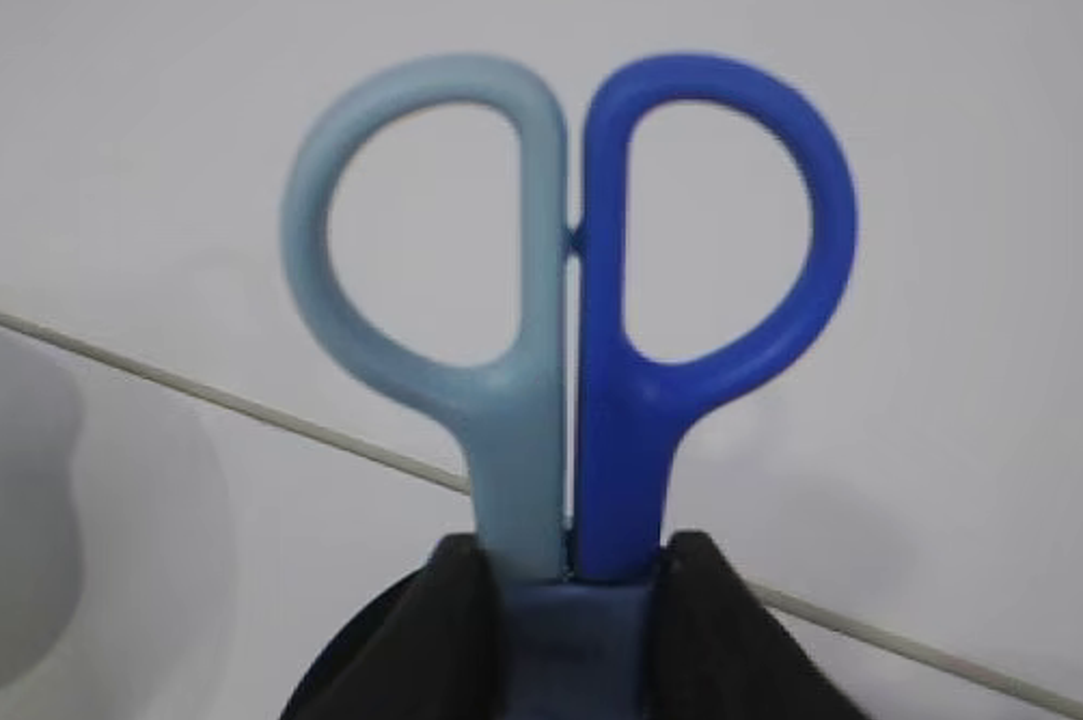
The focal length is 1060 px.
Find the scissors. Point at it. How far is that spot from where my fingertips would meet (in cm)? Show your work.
Where the fingertips would meet: at (567, 564), depth ~ 12.1 cm
Scissors: at (639, 404), depth ~ 10.4 cm
Ahead = object depth - fingertip depth = 10.4 - 12.1 = -1.7 cm
Right of the fingertips ~ 0.7 cm
Down from the fingertips ~ -1.9 cm
Total distance = sqrt(ahead**2 + right**2 + down**2) = sqrt((-1.7)**2 + 0.7**2 + (-1.9)**2) = 2.6 cm
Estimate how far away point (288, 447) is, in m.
0.312
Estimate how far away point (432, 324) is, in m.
0.343
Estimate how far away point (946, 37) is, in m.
0.436
